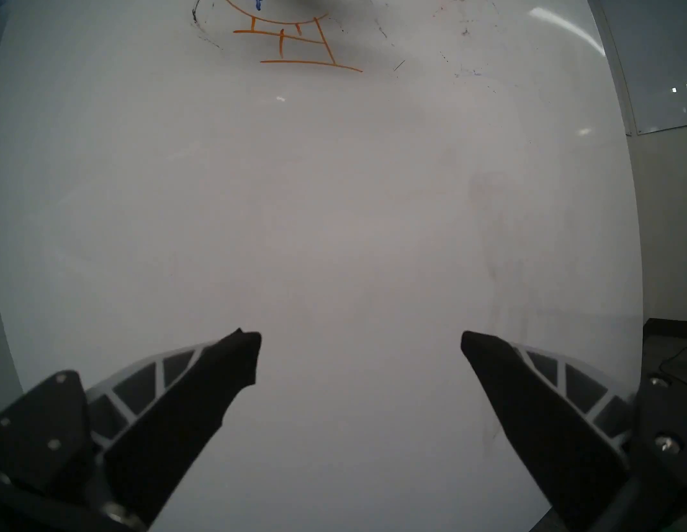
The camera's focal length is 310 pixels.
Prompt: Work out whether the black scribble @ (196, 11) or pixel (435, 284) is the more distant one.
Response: Pixel (435, 284) is the farther one.

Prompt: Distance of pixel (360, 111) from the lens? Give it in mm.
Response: Somewhere near 309 mm.

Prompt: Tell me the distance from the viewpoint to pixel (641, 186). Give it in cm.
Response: Approximately 148.1 cm.

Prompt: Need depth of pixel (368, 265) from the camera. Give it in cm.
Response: Estimated at 31.3 cm.

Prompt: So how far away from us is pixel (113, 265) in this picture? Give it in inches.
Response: Somewhere near 8.5 in.

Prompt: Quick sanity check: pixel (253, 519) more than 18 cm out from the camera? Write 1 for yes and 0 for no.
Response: 1

